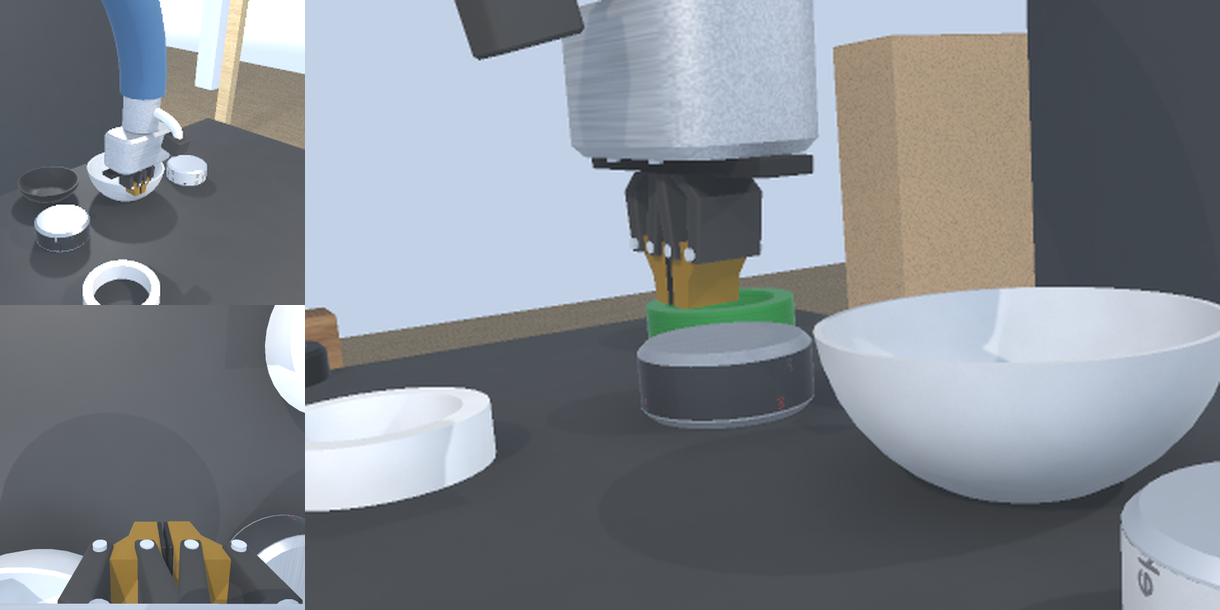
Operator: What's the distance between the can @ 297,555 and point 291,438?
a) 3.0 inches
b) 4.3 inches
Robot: a
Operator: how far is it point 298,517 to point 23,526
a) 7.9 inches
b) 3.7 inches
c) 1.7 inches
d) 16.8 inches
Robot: a
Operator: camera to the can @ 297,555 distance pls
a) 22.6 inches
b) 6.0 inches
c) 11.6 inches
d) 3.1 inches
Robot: b
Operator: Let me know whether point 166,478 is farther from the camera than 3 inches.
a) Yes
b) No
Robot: a
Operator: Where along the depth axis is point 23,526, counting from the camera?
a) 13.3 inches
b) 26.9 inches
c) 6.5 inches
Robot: c
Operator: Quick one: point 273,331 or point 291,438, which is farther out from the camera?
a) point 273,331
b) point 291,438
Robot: b
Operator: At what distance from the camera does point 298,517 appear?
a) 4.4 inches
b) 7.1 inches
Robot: b
